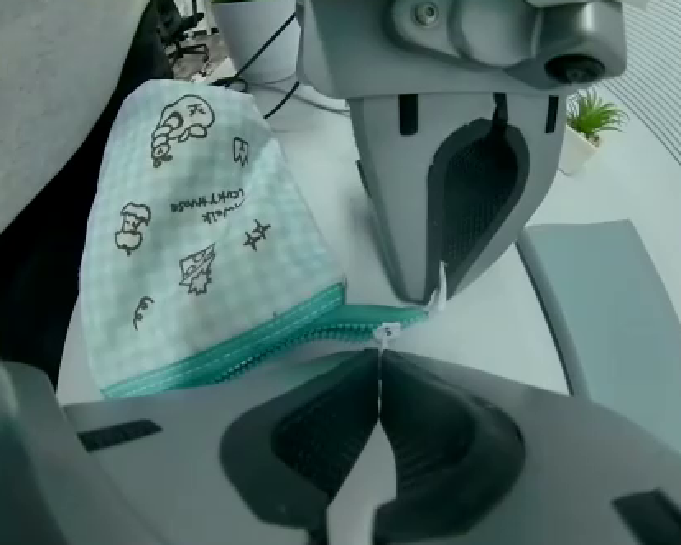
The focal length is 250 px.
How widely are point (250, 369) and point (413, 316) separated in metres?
0.080

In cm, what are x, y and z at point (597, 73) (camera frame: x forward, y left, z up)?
(3.8, -8.3, 6.2)

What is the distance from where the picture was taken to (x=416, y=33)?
4.8 centimetres

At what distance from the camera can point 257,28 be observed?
0.179 m

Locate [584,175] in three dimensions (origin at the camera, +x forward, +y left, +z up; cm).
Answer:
(17.5, -26.0, 9.4)

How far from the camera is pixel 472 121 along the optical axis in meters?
0.075

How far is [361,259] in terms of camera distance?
147 millimetres

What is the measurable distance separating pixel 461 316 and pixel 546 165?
0.092 m

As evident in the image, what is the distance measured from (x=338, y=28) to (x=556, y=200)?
0.726 feet

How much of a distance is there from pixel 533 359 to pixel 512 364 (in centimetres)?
1.5

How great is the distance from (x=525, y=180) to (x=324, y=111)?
19.4cm

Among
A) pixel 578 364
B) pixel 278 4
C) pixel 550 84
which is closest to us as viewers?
pixel 550 84

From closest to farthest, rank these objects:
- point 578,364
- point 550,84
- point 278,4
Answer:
point 550,84 → point 578,364 → point 278,4

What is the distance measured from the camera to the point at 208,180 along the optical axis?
0.120 m

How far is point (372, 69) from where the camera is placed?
0.061 meters

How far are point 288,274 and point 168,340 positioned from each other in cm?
6.4

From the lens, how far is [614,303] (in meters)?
0.109

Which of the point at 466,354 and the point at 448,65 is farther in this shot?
the point at 466,354

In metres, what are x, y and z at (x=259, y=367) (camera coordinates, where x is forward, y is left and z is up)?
(0.116, 0.038, -0.045)

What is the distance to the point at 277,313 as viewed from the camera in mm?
112

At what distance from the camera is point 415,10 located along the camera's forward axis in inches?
1.72

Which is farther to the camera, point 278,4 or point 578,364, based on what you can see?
point 278,4
